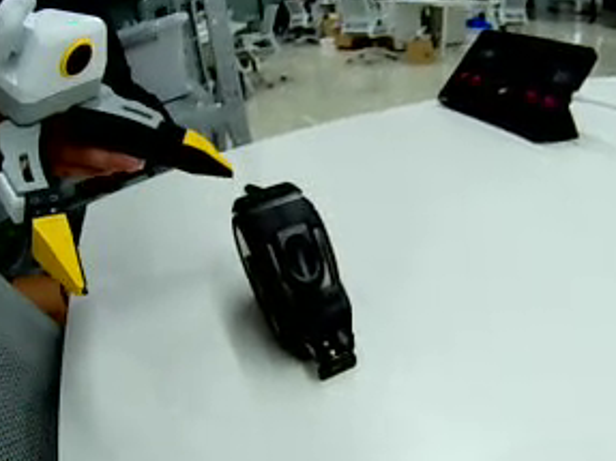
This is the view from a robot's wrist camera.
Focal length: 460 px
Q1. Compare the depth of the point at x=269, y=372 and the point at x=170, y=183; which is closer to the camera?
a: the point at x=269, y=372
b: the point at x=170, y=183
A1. a: the point at x=269, y=372

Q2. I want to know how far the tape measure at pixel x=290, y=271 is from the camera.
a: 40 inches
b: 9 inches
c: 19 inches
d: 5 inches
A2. b: 9 inches

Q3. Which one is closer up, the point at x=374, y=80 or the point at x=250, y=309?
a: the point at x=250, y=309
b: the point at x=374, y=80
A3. a: the point at x=250, y=309

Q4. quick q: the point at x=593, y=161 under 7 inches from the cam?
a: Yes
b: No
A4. b: No

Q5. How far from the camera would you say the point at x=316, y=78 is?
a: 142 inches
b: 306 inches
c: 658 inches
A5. a: 142 inches

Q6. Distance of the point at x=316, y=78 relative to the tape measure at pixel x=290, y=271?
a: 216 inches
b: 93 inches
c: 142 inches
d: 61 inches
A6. c: 142 inches

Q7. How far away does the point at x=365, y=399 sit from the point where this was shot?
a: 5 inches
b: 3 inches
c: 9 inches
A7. c: 9 inches

